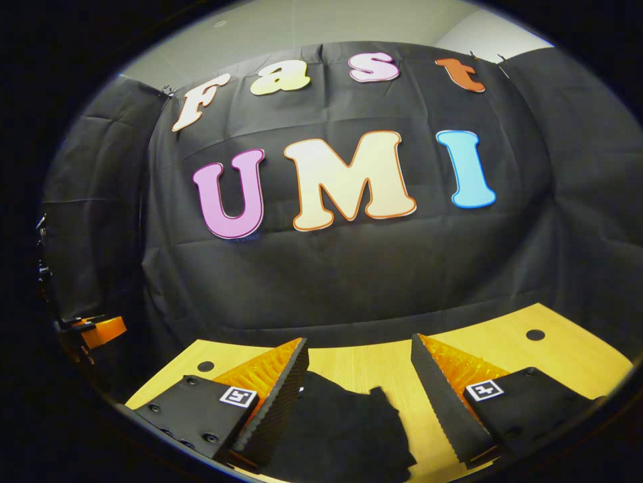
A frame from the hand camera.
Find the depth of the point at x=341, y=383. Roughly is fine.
35 centimeters

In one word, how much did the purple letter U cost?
Unknown

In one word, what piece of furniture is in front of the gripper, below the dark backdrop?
Table

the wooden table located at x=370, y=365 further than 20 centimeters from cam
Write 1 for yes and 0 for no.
1

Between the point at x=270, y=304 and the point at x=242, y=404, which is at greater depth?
the point at x=270, y=304

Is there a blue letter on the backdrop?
Yes, there is a blue letter on the right side of the backdrop.

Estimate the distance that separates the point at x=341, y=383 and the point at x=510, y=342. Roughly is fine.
39 centimeters

